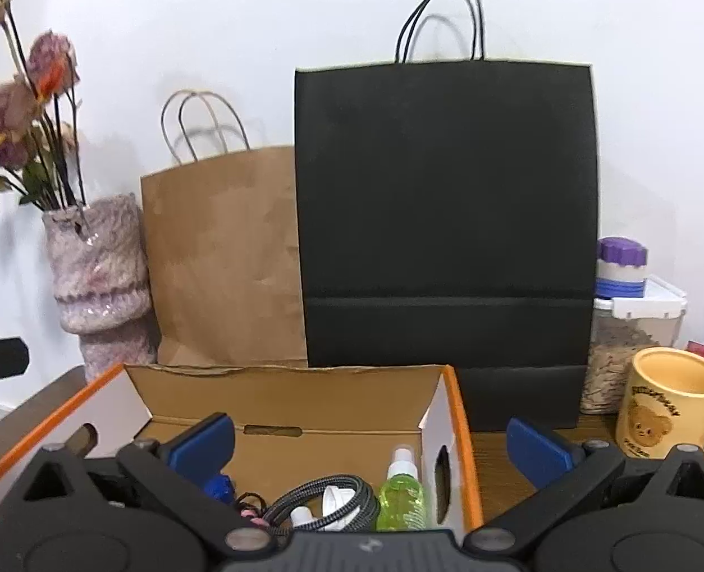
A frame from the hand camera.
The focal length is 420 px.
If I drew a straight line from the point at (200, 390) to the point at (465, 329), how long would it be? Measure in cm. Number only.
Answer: 25.8
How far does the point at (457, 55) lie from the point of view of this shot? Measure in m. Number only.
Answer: 0.388
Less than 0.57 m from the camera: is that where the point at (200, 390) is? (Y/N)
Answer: Y
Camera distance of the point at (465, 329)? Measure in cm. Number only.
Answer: 34.2
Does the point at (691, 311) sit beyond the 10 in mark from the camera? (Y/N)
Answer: Y
